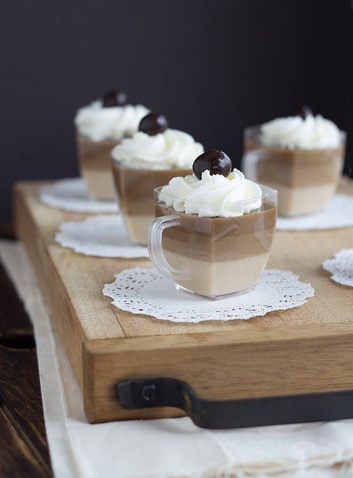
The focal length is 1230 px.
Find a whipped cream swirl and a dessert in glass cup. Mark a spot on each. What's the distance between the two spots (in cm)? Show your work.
Whipped cream swirl: pixel (212, 195), depth ≈ 60.5 cm
Dessert in glass cup: pixel (212, 229), depth ≈ 60.1 cm
Difference across the image ≈ 1.7 cm
Depth difference = 60.5 - 60.1 = 0.4 cm
Distance = √(difference across the image² + depth difference²) = √(1.7² + 0.4²) = 1.7 cm
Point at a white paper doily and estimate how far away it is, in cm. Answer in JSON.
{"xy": [200, 308], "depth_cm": 61.0}
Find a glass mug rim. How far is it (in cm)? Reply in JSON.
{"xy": [239, 201], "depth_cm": 60.4}
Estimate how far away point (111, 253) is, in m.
0.708
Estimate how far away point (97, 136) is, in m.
0.833
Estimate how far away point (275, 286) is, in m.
0.643
